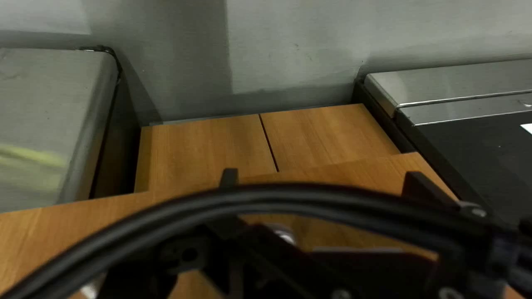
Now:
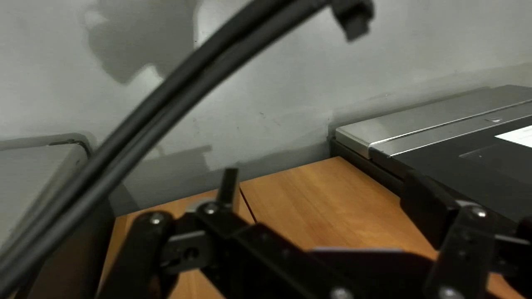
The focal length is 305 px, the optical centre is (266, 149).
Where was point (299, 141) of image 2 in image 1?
[326, 78]
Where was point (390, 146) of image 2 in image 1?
[417, 112]
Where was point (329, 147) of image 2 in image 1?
[353, 89]
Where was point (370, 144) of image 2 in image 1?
[398, 105]
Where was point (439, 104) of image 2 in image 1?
[479, 67]
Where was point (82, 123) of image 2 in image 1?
[110, 26]
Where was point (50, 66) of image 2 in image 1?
out of view
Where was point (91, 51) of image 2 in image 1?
out of view
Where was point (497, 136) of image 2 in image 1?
[522, 125]
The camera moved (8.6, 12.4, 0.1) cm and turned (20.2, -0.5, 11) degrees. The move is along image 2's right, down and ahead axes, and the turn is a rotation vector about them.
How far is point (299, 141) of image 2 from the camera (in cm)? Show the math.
Same point in image 1: (326, 78)
Lens distortion: small
Corrected for the turn = (326, 78) rotated by (-20.2, 0.5, -11) degrees = (323, 176)
Shift in y = 176 - 141 = 35 px
Pixels from centre = 176 - 149 = 27 px
Depth = (focal length · move down - pixels from centre · move ahead) / shift = (305 · 12.4 - 27 · 0.1) / 35 = (3782 - 2.7) / 35 = 3779.3 / 35 = 108.0 cm
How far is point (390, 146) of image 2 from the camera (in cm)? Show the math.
Same point in image 1: (417, 112)
Lens distortion: small
Corrected for the turn = (417, 112) rotated by (-20.2, 0.5, -11) degrees = (421, 191)
Shift in y = 191 - 146 = 45 px
Pixels from centre = 191 - 149 = 42 px
Depth = (focal length · move down - pixels from centre · move ahead) / shift = (305 · 12.4 - 42 · 0.1) / 45 = (3782 - 4.2) / 45 = 3777.8 / 45 = 84.0 cm
